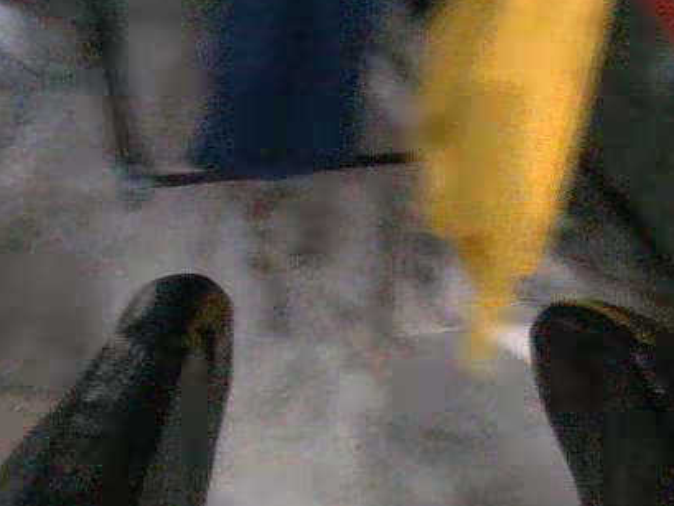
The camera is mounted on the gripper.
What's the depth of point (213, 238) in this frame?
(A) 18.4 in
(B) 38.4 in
(B)
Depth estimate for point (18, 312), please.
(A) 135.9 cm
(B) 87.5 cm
(B)
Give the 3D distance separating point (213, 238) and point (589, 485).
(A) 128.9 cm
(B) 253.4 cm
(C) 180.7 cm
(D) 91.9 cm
(D)
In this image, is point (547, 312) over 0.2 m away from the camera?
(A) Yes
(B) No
(B)
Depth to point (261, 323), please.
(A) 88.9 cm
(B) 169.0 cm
(A)
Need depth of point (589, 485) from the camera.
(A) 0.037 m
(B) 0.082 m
(B)
